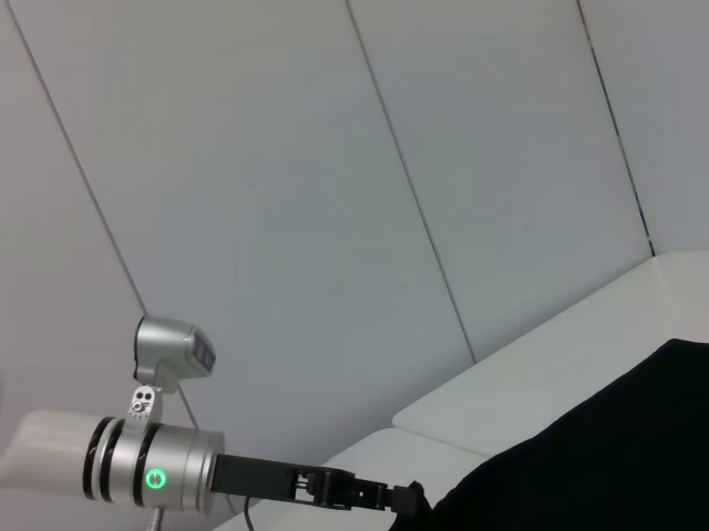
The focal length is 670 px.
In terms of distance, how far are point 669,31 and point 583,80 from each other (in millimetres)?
135

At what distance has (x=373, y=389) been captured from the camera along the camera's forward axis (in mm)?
901

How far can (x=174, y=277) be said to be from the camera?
2.581 feet

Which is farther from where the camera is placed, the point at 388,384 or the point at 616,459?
the point at 388,384

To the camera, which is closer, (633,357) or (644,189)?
(633,357)

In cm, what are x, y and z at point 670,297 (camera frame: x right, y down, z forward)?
(42.0, 4.0, 91.7)

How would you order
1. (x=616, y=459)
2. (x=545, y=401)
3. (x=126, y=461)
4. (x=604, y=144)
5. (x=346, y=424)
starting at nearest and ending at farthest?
1. (x=126, y=461)
2. (x=616, y=459)
3. (x=545, y=401)
4. (x=346, y=424)
5. (x=604, y=144)

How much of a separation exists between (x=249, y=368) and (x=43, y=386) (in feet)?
0.746

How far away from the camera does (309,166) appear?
0.849 meters

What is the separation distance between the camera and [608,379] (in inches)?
29.41

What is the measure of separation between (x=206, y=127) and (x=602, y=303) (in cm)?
61.0

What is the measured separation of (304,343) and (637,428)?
406 millimetres

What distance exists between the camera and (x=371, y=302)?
0.893 m

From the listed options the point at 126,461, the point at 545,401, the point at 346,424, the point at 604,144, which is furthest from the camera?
the point at 604,144

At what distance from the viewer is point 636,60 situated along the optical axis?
984 millimetres

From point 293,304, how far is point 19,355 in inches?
12.16

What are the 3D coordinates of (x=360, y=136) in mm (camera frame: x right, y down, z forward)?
(0, -171, 876)

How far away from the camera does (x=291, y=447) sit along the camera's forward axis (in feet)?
2.809

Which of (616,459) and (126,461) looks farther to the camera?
(616,459)

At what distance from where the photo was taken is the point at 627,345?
81.7cm

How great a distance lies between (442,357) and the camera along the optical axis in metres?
0.944

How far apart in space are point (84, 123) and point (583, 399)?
2.024ft

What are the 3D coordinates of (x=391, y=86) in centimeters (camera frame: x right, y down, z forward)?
(4.1, -24.0, 89.1)
